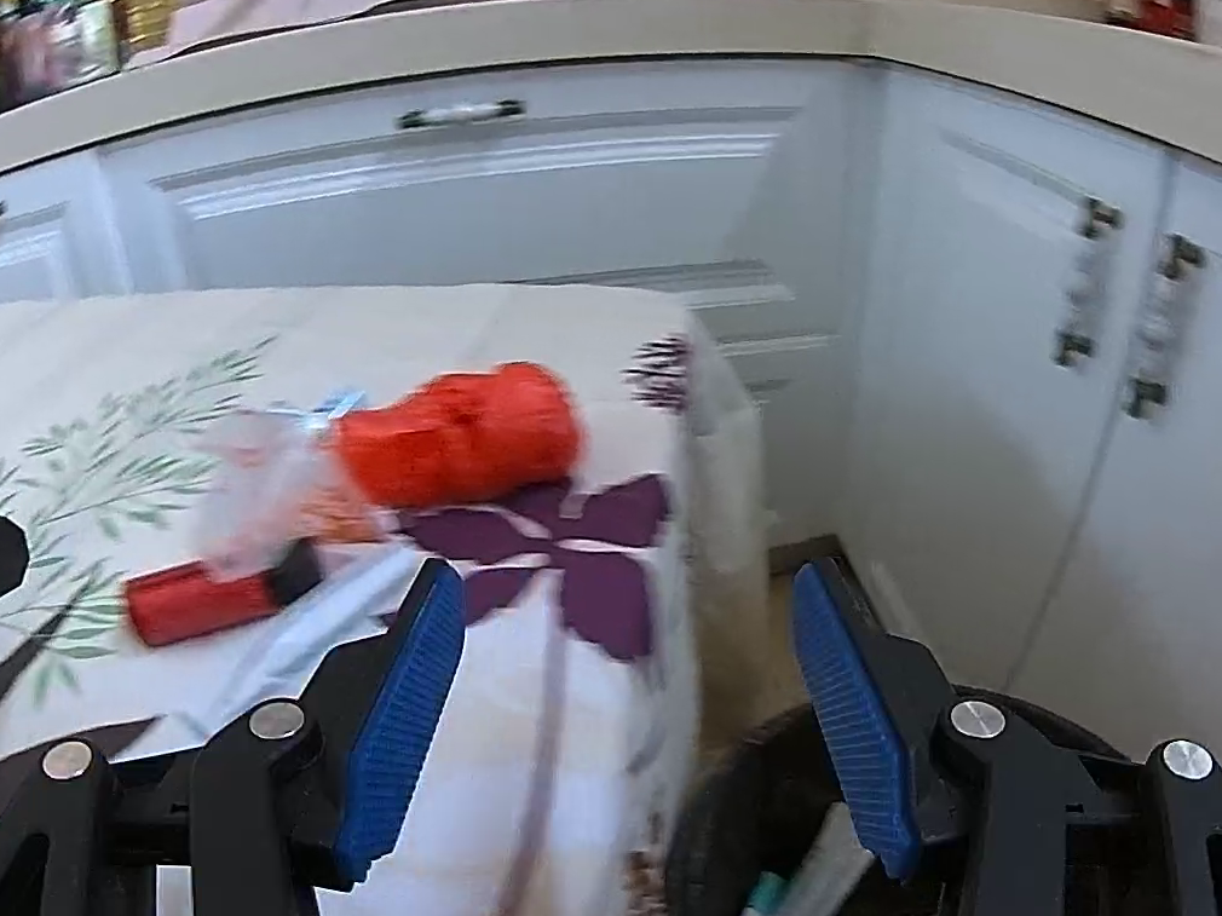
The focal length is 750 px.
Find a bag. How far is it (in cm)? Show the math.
Location: (460, 439)
Edges: (445, 374), (471, 503)
Size in the image = √((471 - 445)² + (503 - 374)²) = 132 px
Real size ≈ 4.7 cm
Depth = focal length × real size / size in the image = 750 × 4.7 / 132 = 26.7 cm
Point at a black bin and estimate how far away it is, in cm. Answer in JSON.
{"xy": [726, 833], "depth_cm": 34.1}
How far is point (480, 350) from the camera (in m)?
0.382
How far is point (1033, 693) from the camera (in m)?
0.534
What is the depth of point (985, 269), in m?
0.569
